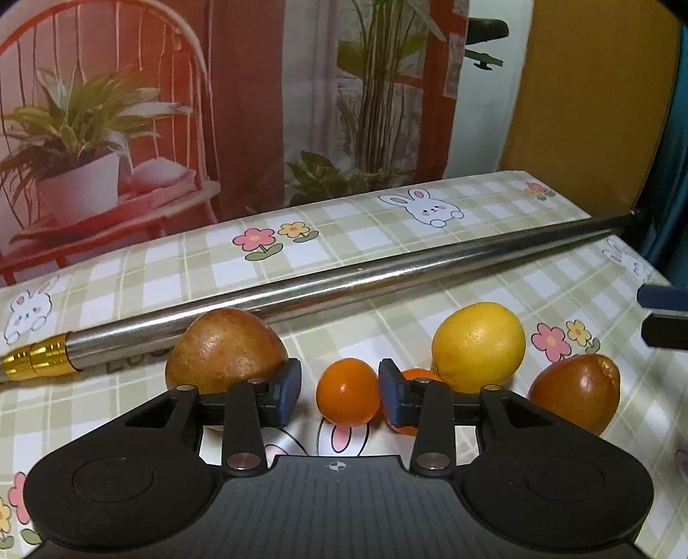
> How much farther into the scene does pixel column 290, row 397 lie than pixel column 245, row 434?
~0.047 meters
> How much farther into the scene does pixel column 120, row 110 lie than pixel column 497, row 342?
~0.144 meters
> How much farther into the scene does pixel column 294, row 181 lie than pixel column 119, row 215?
~0.138 meters
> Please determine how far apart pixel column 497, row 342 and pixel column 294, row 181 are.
~0.465 meters
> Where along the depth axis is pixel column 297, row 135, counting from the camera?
~0.485 meters
